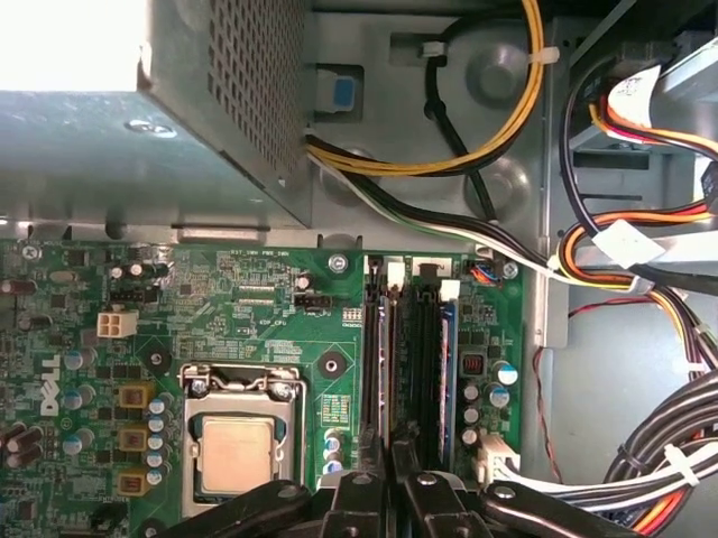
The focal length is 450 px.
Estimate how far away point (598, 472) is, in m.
0.204
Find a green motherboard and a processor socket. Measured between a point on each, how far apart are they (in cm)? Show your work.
Green motherboard: pixel (259, 308), depth ≈ 19.0 cm
Processor socket: pixel (237, 450), depth ≈ 18.4 cm
Offset across the image ≈ 5.9 cm
Depth offset = 19.0 - 18.4 = 0.6 cm
Straight-line distance = √(offset across the image² + depth offset²) = √(5.9² + 0.6²) = 5.9 cm
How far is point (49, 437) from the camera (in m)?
0.190
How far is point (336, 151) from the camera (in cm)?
17.4
